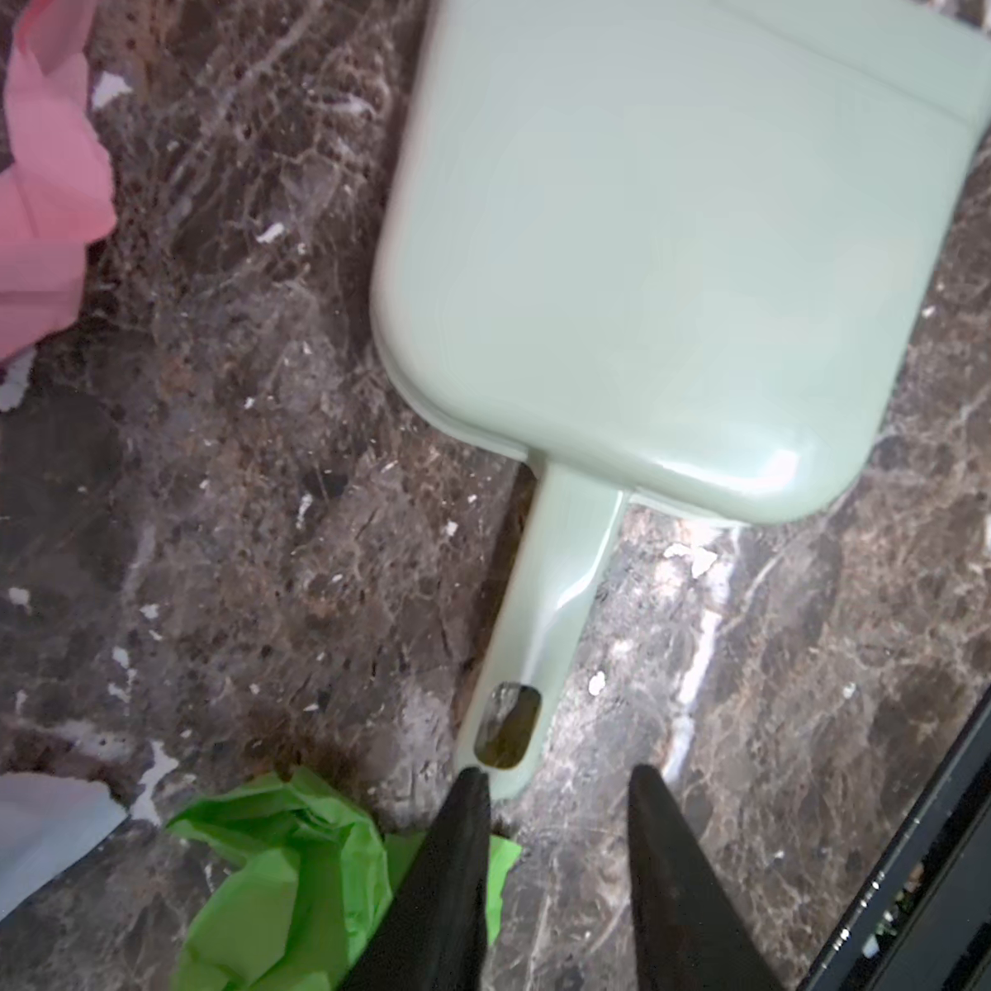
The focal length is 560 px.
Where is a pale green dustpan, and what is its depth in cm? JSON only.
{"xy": [679, 257], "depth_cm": 11.1}
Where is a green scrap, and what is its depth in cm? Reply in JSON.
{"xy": [292, 876], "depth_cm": 11.5}
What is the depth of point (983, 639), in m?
0.15
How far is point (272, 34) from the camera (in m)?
0.12
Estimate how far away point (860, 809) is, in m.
0.16
